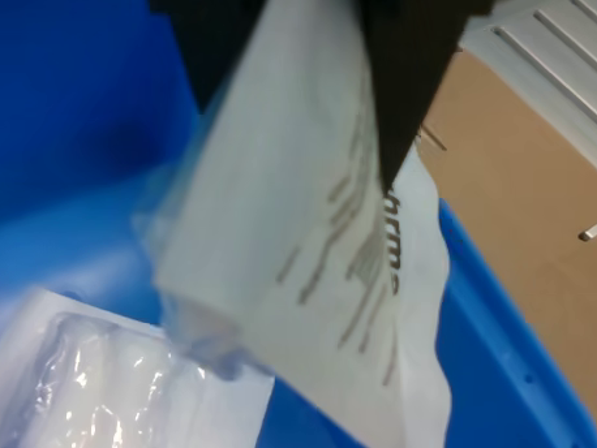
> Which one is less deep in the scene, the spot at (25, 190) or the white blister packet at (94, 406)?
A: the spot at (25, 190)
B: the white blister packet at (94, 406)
B
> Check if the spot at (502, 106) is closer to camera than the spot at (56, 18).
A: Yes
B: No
B
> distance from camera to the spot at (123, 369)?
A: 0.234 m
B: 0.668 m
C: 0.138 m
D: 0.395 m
A
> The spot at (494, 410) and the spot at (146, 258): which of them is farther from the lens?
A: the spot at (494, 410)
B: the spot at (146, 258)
B
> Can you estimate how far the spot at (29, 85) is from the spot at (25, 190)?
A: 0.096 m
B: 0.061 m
B
